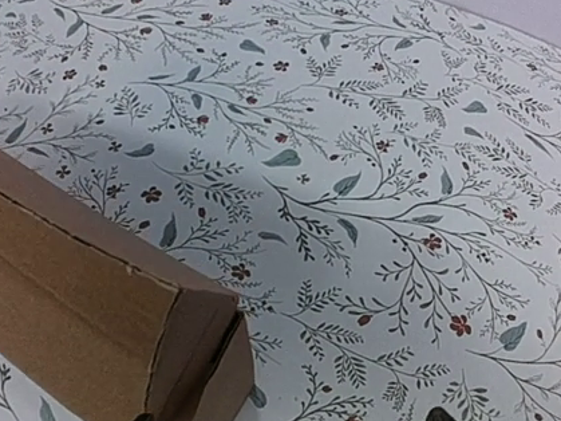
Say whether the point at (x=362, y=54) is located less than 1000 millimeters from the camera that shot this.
Yes.
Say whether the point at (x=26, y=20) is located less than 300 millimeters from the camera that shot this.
No.
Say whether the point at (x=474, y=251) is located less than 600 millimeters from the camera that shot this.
Yes.
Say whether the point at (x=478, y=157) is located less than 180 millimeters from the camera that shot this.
No.
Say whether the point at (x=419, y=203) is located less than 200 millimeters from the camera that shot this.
No.
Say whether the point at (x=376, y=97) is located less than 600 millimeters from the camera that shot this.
Yes.
